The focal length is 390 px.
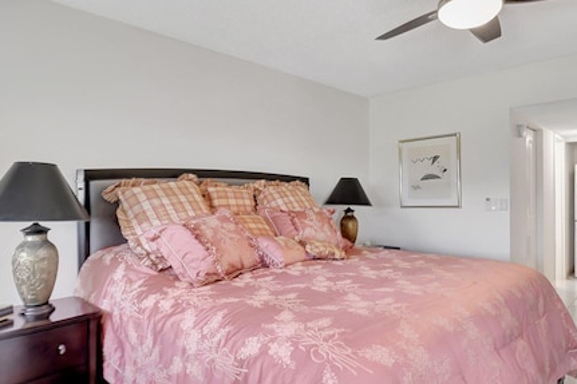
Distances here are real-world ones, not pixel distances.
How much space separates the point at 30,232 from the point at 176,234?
626 millimetres

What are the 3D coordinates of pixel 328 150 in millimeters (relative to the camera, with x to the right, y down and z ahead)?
(427, -432, 4043)

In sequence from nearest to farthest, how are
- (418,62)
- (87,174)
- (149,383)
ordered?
1. (149,383)
2. (87,174)
3. (418,62)

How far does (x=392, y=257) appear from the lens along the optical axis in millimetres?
2630

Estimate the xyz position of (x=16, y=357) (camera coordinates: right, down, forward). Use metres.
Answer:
(-1.12, 0.69, 1.71)

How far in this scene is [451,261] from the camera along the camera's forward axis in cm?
241

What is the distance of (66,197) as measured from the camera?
1.85 m

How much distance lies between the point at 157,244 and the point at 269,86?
1.96 m

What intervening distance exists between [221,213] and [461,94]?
9.06 feet

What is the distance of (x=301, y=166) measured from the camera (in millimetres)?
3769

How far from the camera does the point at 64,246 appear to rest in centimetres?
241

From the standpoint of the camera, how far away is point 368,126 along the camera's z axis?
4.54 meters

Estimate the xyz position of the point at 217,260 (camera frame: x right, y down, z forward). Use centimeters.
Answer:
(-35, 34, 200)

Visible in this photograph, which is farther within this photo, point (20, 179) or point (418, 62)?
point (418, 62)

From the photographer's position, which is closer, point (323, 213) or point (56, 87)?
point (56, 87)

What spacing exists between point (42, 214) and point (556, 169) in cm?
602

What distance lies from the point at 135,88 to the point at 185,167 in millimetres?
626

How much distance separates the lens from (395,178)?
4278 mm

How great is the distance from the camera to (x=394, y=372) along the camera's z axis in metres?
1.03

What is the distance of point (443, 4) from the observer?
1771 millimetres

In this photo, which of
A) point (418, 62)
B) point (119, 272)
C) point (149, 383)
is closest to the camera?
point (149, 383)

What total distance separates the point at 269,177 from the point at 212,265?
1560 millimetres
